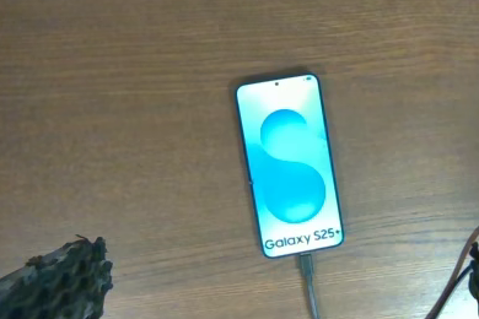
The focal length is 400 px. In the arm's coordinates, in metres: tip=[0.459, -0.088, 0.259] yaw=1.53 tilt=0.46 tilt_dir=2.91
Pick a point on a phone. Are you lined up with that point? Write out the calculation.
Phone: at (279, 103)
Going straight down, the gripper lands at: (267, 162)
Error right in the image ≈ 0.009 m
Error up in the image ≈ 0.051 m
Image right, in the arm's axes = (cos(yaw), sin(yaw)) = (cos(1.53), sin(1.53)) = (0.041, 0.999)
Image up, in the arm's axes = (-sin(yaw), cos(yaw)) = (-0.999, 0.041)
Move = error right × image right + error up × image up = 0.009 × (0.041, 0.999) + 0.051 × (-0.999, 0.041) = (-0.051, 0.011) m
Target = tip + move = (0.459, -0.088) + (-0.051, 0.011) = (0.408, -0.077) m
Length of the move = √((-0.051)² + 0.011²) = 0.052 m
Lined up (within 0.02 m)? 0.052 ≥ 0.02, so no
